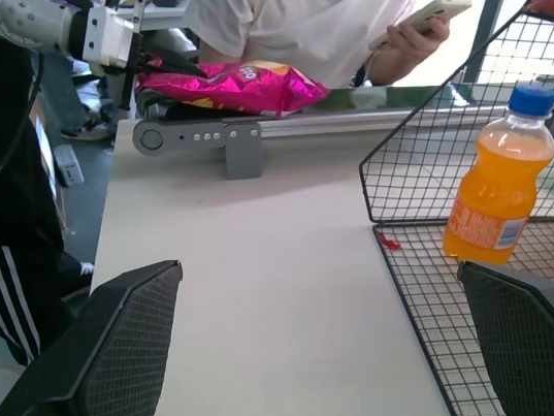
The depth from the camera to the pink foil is 44.7 cm.
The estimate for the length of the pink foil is 21.4 cm.
